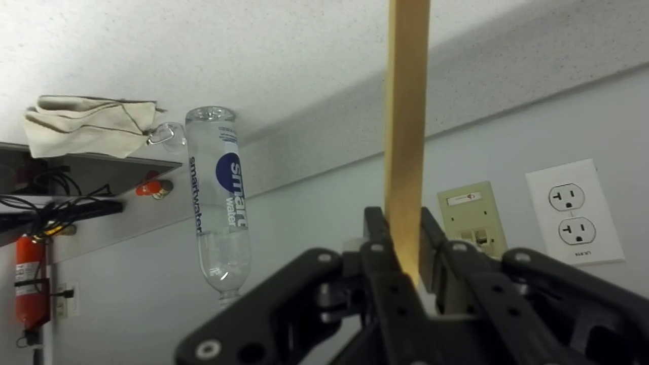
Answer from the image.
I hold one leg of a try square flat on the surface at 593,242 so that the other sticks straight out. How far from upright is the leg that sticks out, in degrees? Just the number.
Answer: 90
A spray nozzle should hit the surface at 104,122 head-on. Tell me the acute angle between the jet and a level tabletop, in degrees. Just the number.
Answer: 80
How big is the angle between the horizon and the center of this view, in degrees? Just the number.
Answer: 11
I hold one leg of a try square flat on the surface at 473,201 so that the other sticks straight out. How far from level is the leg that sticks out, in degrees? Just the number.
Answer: 1
